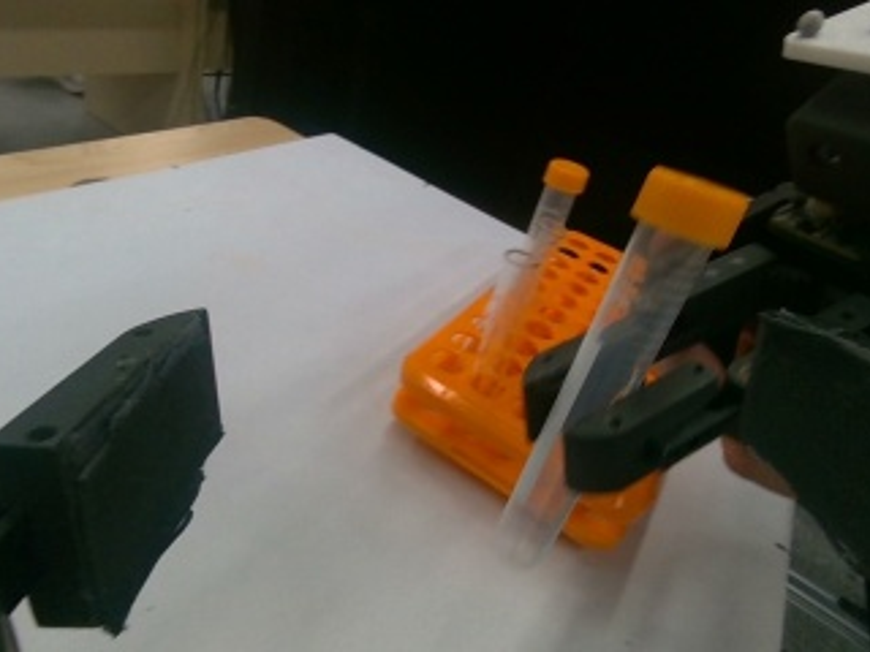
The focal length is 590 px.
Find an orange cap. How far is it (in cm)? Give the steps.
Pixel: (683, 205)
Edge pixels: (642, 190), (736, 224)
Span in the image = sqrt((736 - 642)^2 + (224 - 190)^2) = 100 px
Actual span ≈ 2.0 cm
Distance from the camera = focal length * actual span / span in the image = 590 * 2.0 / 100 = 11.8 cm
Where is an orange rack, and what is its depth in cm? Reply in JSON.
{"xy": [455, 400], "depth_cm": 27.0}
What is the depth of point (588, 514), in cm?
26.0
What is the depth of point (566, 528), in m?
0.265
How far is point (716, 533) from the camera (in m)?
0.307
